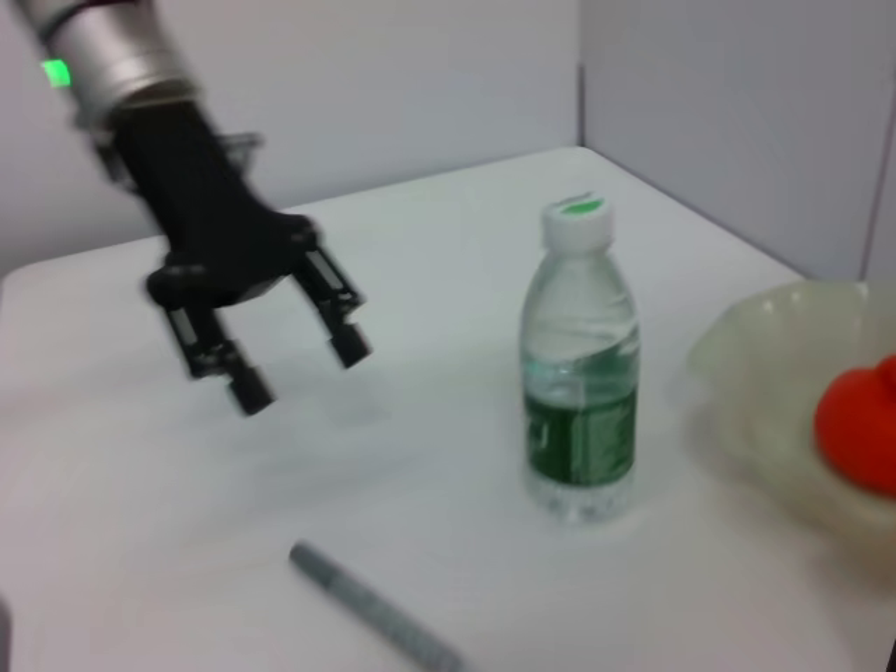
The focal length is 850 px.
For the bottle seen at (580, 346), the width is 6 centimetres.
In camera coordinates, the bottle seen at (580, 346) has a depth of 40 centimetres.
